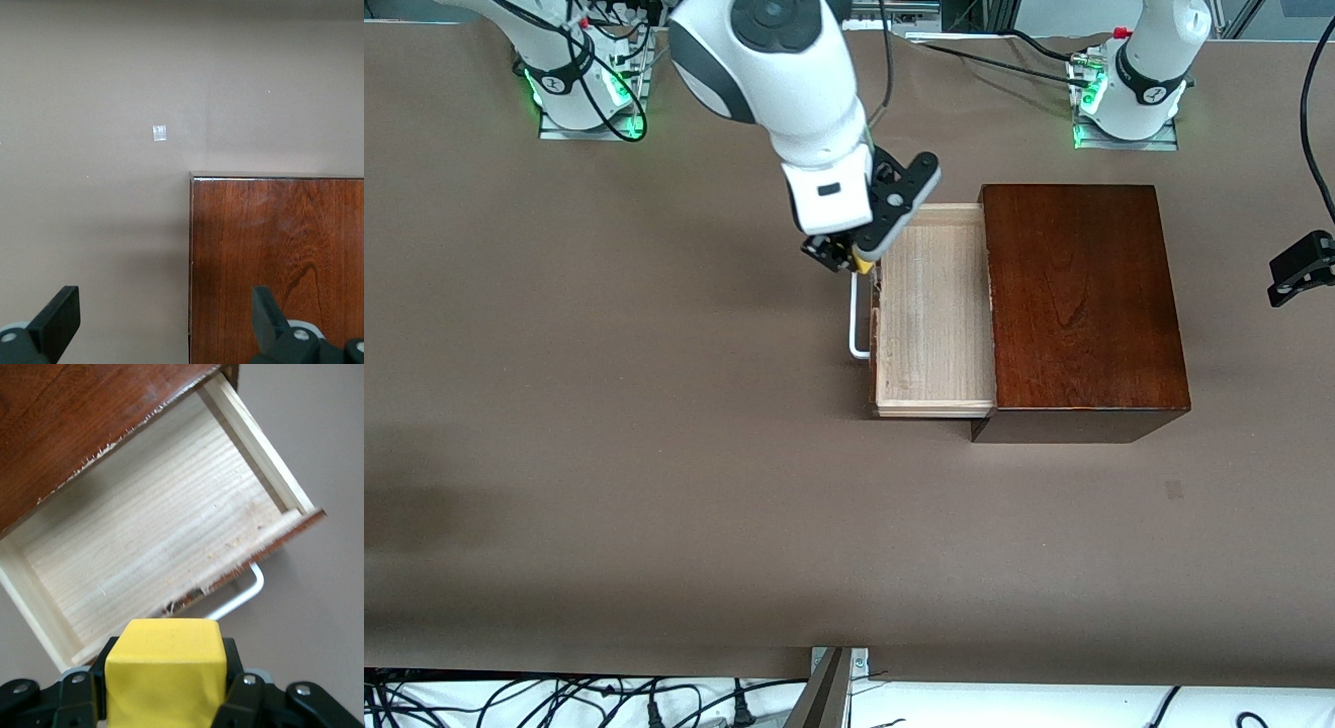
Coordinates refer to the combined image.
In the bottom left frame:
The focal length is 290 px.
Given the spot at 272,568 and the small yellow cube at pixel 162,675, return the one closer to the camera. Tell me briefly.
Answer: The small yellow cube at pixel 162,675 is closer to the camera.
Give me the depth of the spot at 85,516. Tell me briefly.
Answer: The camera is 14.5 inches from the spot at 85,516.
how far between the small yellow cube at pixel 162,675 and the spot at 196,539
Tell me briefly.
Answer: Straight line: 9.8 inches.
